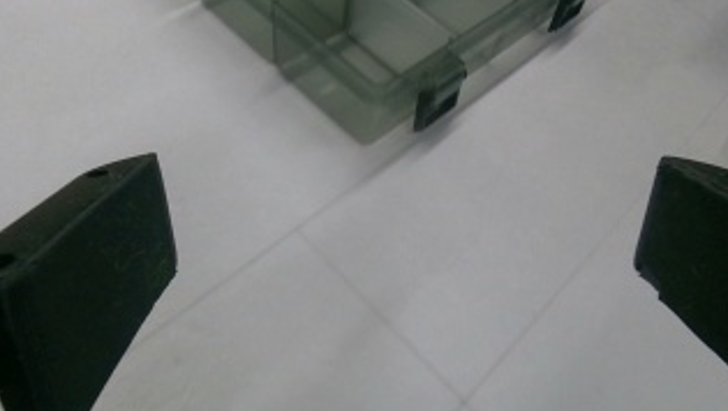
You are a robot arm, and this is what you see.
Guess how far the spot at pixel <491, 359> is from the lens. Use inches. Roughly 7.3 inches.
Depth-wise, which is further back, the spot at pixel <370, 45> or the spot at pixel <299, 312>? The spot at pixel <370, 45>.
What is the distance between the camera and the spot at pixel <340, 35>, in inches? Roughly 10.4 inches.
Measured from the camera, is the spot at pixel <486, 151> farther than the spot at pixel <454, 294>? Answer yes or no. Yes.
From where this photo was taken, how far away is the spot at pixel <576, 174>, in inches? Roughly 9.4 inches.
In the actual world, the spot at pixel <370, 45> is how far from the spot at pixel <491, 359>, in inches? Roughly 6.4 inches.
what's the real distance the spot at pixel <486, 151> to the spot at pixel <454, 294>
Use inches. Roughly 3.0 inches.
Give an estimate of the distance between the spot at pixel <299, 312> and the spot at pixel <576, 174>. Use inches. Roughly 5.8 inches.
